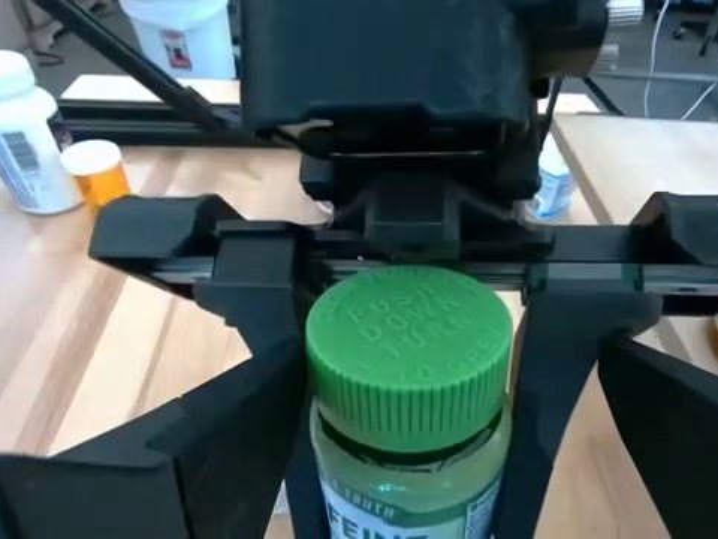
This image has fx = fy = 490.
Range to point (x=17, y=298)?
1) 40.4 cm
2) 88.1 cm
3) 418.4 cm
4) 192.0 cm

1

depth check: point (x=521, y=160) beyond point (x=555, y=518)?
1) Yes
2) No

2

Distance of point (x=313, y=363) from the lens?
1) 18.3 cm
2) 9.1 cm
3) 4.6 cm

2

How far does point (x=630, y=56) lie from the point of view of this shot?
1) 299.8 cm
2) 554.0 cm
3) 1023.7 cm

1

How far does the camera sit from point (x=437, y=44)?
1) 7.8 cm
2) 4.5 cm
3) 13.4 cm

1

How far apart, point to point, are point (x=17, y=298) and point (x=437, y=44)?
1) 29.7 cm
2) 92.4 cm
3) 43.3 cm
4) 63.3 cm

3

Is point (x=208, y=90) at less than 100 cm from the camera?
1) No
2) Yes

2

